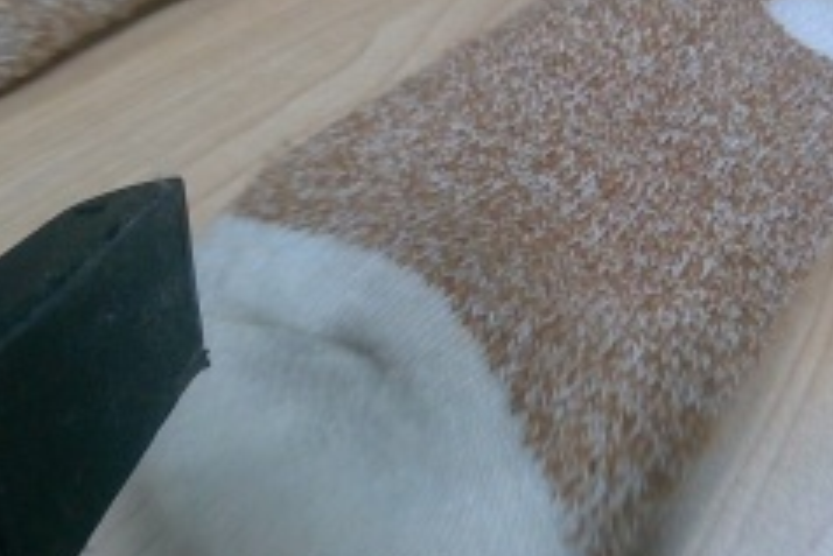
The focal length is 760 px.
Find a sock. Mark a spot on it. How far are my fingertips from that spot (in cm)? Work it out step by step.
Where the fingertips would meet: at (554, 236), depth ~ 11.4 cm
Sock: at (502, 271), depth ~ 13.2 cm
Ahead = object depth - fingertip depth = 13.2 - 11.4 = 1.8 cm
Right of the fingertips ~ -0.8 cm
Down from the fingertips ~ 0.7 cm
Straight-line distance = sqrt(ahead**2 + right**2 + down**2) = sqrt(1.8**2 + (-0.8)**2 + 0.7**2) = 2.1 cm
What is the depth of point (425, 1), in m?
0.195
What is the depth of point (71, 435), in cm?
6.6
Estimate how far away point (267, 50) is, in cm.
17.8
